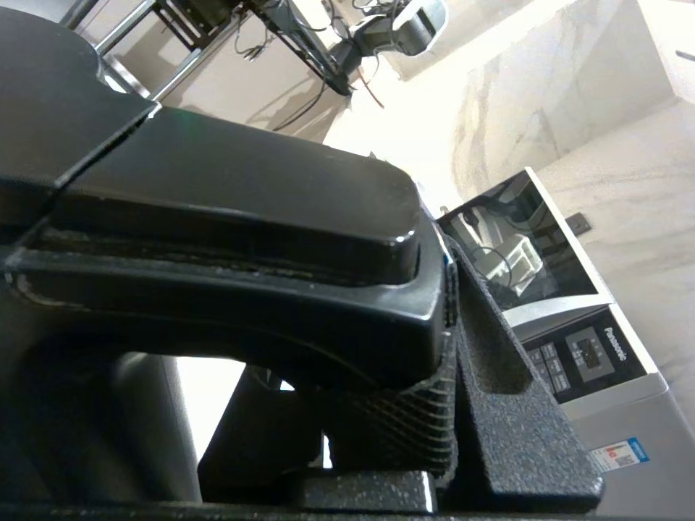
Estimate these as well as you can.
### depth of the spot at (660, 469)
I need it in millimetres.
523mm

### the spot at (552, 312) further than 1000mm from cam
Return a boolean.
False

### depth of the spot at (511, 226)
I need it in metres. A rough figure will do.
0.70m

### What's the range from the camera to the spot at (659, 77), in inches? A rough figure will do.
46in

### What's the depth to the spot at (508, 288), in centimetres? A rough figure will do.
61cm

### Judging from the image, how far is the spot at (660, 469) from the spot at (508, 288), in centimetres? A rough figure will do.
26cm

